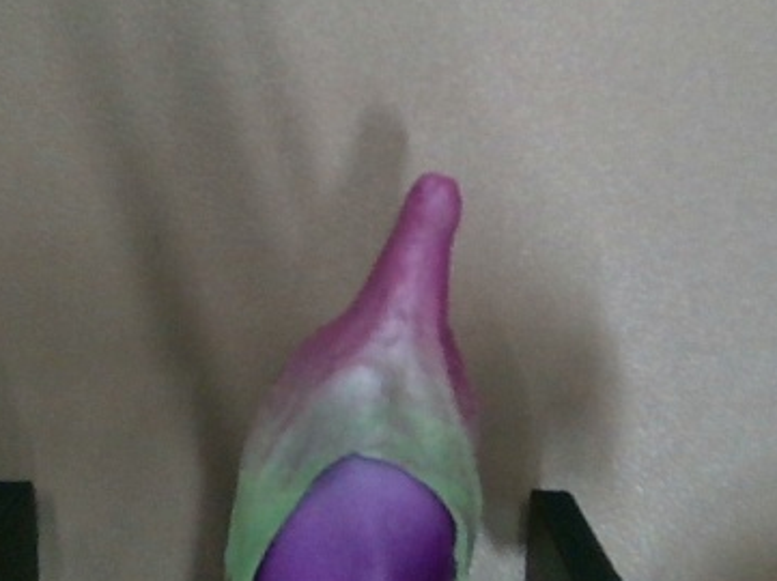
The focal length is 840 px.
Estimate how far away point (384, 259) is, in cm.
12.5
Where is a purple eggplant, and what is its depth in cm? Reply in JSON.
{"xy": [360, 493], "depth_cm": 11.3}
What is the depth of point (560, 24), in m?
0.140
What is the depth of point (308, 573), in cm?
11.4
